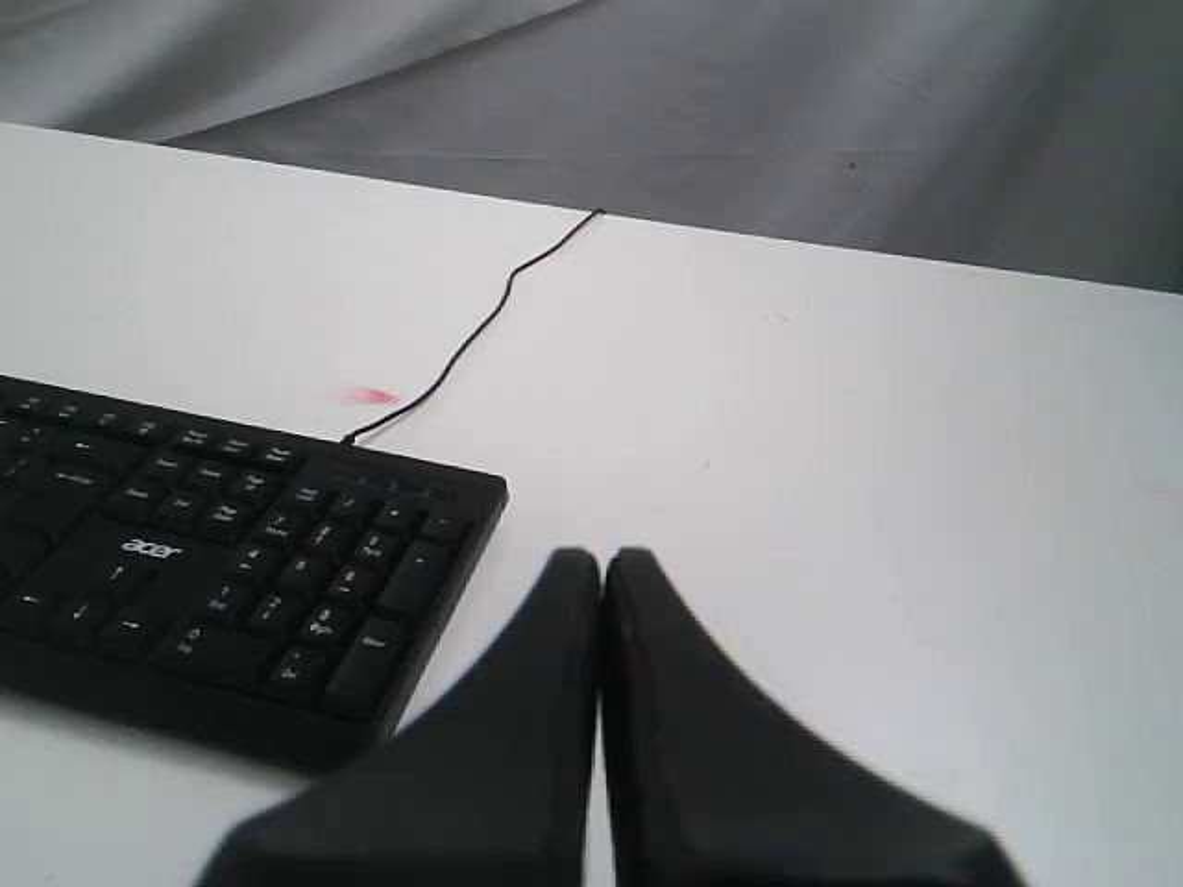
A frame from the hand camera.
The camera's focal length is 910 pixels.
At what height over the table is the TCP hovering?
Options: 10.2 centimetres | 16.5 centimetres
16.5 centimetres
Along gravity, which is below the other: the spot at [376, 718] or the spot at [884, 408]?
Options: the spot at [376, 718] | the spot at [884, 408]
the spot at [884, 408]
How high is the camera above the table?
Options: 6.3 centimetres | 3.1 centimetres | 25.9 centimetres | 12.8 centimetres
25.9 centimetres
